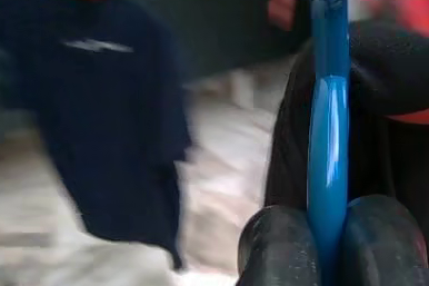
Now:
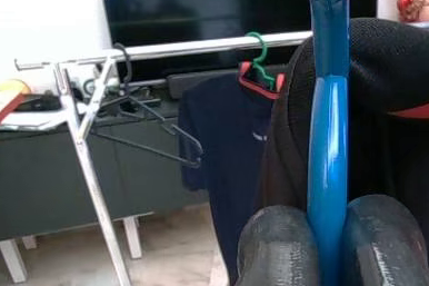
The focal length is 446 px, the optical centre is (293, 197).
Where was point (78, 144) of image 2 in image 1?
out of view
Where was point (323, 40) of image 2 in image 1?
on the gripper
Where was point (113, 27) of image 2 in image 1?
out of view
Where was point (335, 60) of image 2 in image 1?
on the gripper
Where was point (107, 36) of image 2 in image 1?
out of view
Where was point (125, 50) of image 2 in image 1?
out of view
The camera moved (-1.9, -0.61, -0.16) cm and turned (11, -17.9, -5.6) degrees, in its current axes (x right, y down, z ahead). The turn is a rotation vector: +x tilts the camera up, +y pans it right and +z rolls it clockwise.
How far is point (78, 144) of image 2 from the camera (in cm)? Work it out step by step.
Same point in image 1: out of view, so can't triangulate
Depth by eye ~ 75.2 cm
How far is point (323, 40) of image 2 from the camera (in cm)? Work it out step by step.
Same point in image 1: it moves with the camera, so can't triangulate
Depth by eye ~ 9.9 cm
